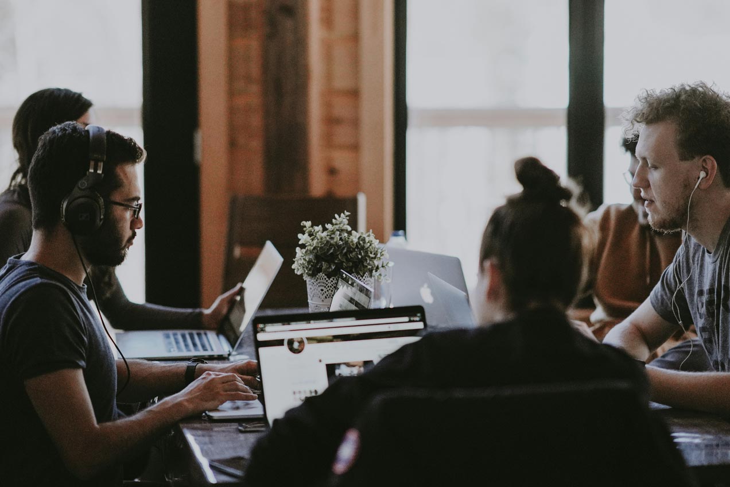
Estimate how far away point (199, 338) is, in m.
3.547
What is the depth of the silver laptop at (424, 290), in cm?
341.2
